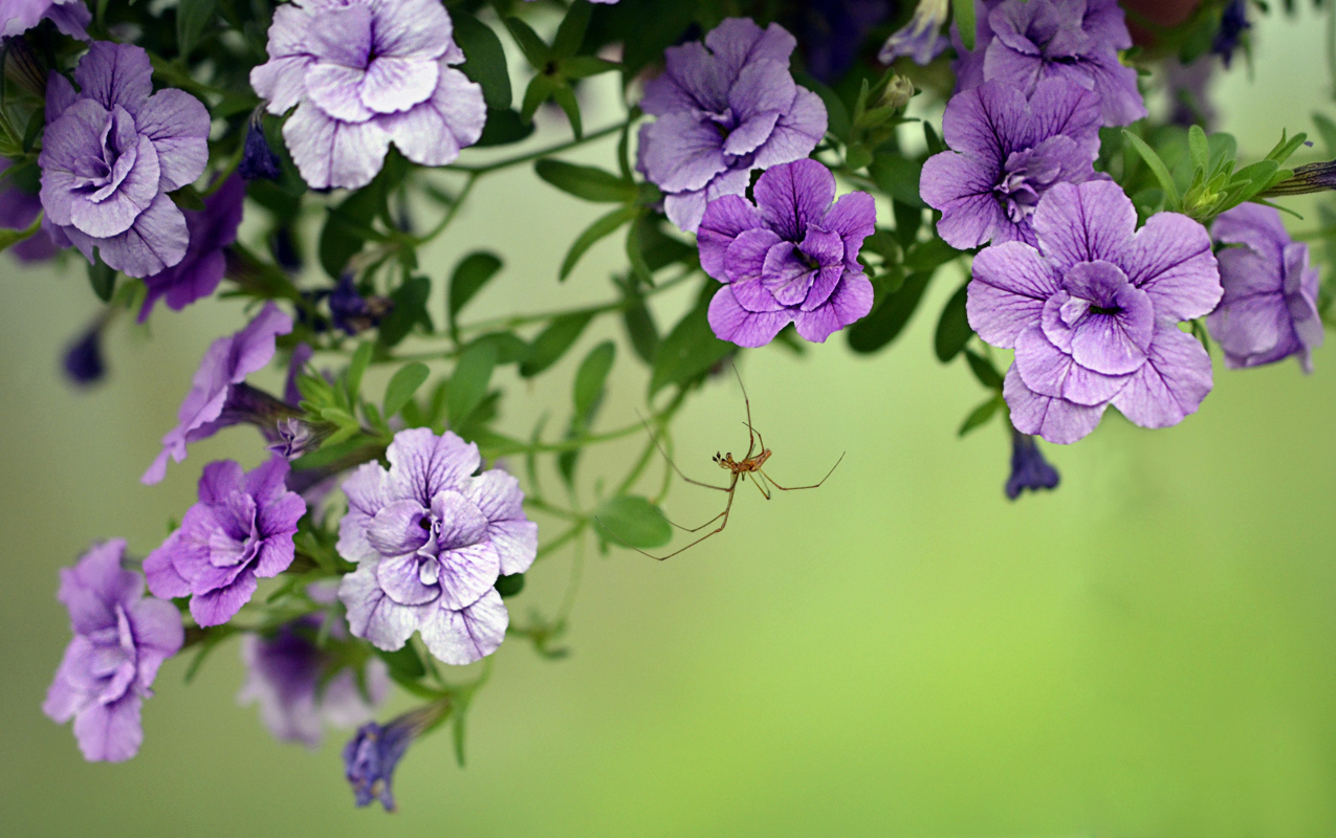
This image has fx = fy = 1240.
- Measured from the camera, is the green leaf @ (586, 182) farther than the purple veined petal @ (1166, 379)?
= Yep
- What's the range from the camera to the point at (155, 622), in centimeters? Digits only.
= 17.5
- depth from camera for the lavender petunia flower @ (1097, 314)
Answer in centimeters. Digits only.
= 15.0
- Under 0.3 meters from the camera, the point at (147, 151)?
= Yep
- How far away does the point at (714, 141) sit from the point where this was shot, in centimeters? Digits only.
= 16.5
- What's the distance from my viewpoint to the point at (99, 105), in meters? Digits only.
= 0.160
